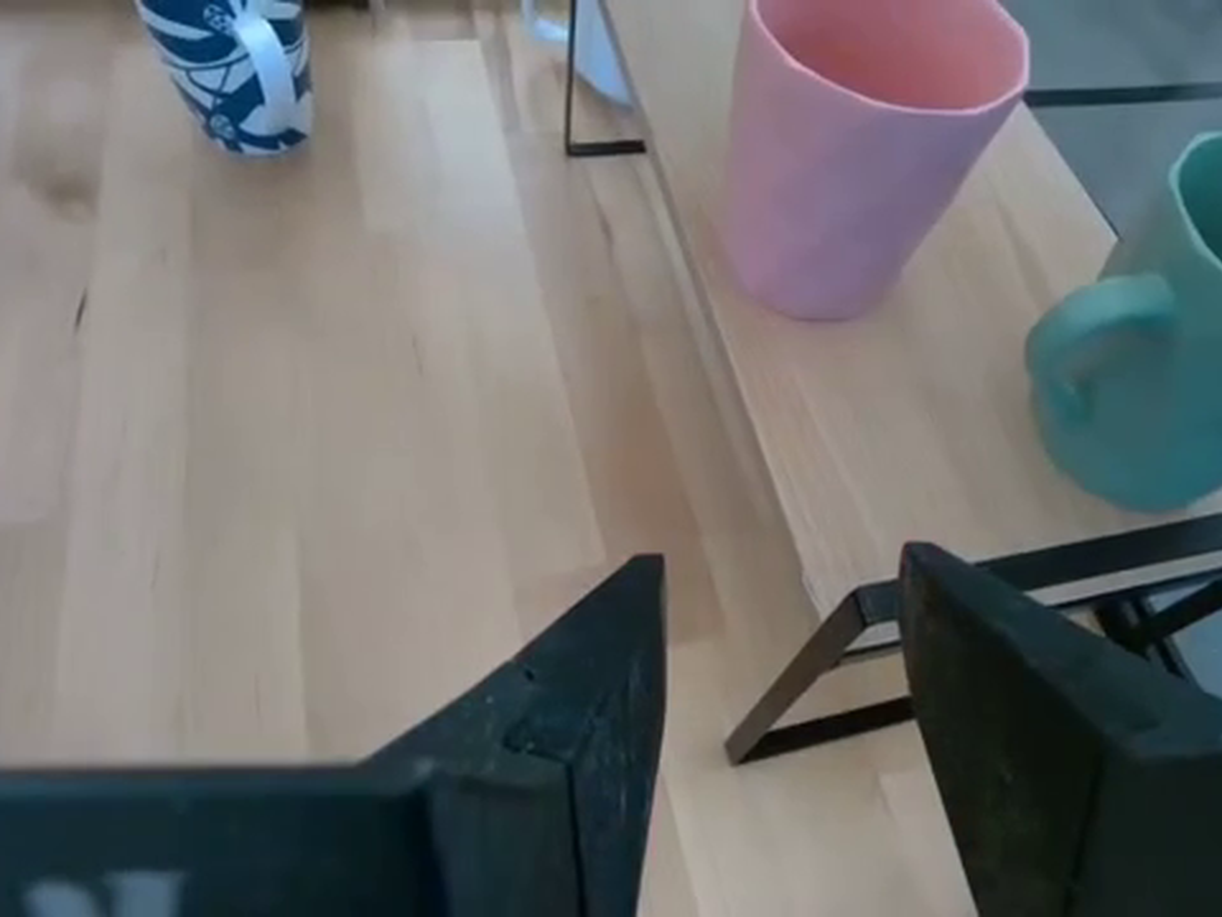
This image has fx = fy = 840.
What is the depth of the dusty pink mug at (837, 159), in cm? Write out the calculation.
Physical size ≈ 8.0 cm
Edges: (726, 159), (976, 159)
Apparent size = 976 - 726 = 250 px
Distance = focal length × physical size / apparent size = 840 × 8.0 / 250 = 26.9 cm
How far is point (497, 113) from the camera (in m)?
0.56
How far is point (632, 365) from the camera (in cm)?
47.0
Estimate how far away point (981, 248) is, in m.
0.34
